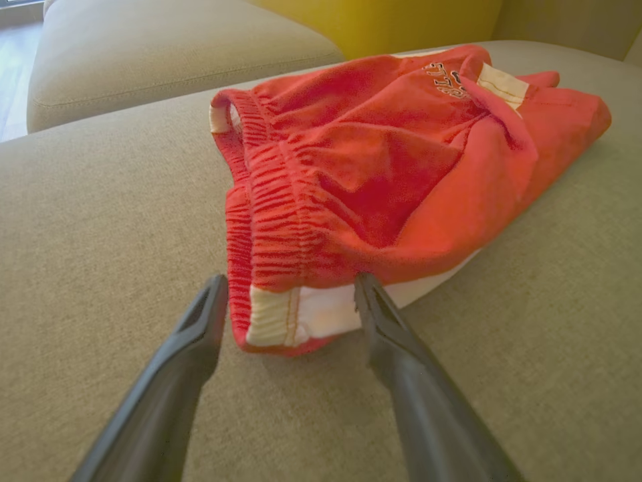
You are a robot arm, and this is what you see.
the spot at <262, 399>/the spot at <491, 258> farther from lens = The spot at <491, 258>
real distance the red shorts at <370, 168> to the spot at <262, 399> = 0.099 m
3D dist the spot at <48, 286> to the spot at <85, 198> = 0.069 m
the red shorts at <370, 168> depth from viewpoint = 0.134 m
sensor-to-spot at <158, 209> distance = 0.184 m
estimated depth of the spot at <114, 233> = 0.169 m
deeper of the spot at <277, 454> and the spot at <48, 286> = The spot at <48, 286>
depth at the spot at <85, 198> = 0.191 m
